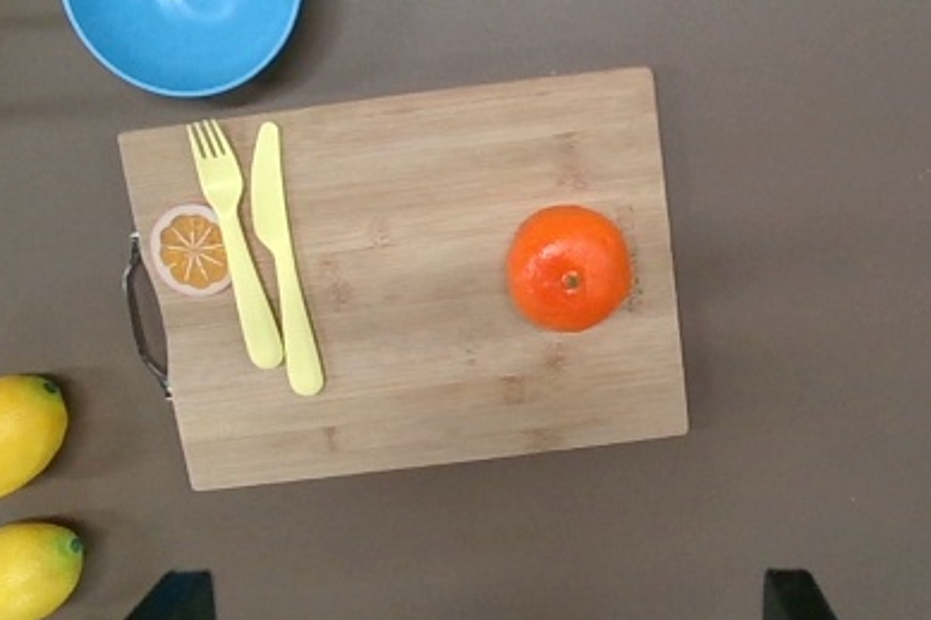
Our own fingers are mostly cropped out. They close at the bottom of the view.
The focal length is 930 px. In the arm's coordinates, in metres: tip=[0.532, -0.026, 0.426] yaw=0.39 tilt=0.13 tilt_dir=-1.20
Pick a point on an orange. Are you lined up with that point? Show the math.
Orange: pixel (568, 264)
Going straight down, the gripper lands at: (536, 195)
Offset right in the image ≈ 0.018 m
Offset up in the image ≈ -0.029 m
Image right, in the arm's axes = (cos(yaw), sin(yaw)) = (cos(0.39), sin(0.39)) = (0.925, 0.380)
Image up, in the arm's axes = (-sin(yaw), cos(yaw)) = (-0.380, 0.925)
Move = offset right · image right + offset up · image up = 0.018 · (0.925, 0.380) + (-0.029) · (-0.380, 0.925) = (0.028, -0.020) m
New position = tip + move = (0.532, -0.026) + (0.028, -0.020) = (0.560, -0.046) m
Length of the move = √(0.028² + (-0.020)²) = 0.034 m
Lined up (within 0.02 m)? 0.034 ≥ 0.02, so no
